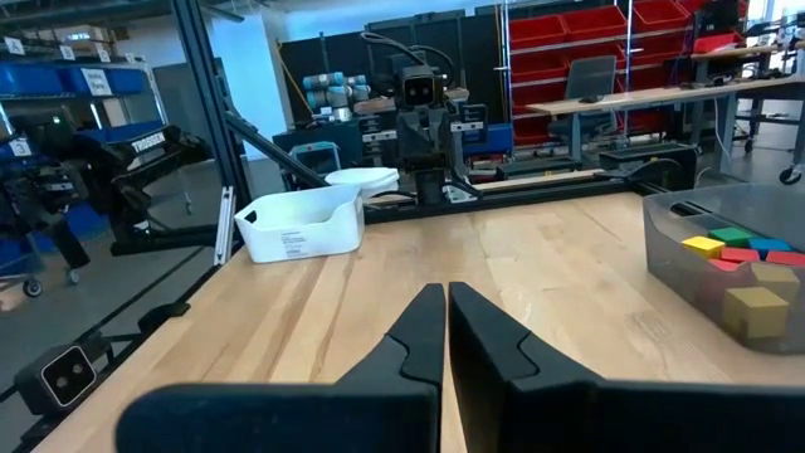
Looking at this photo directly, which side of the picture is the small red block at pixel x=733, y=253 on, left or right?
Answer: Right.
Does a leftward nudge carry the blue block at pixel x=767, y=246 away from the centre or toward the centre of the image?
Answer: Toward the centre.
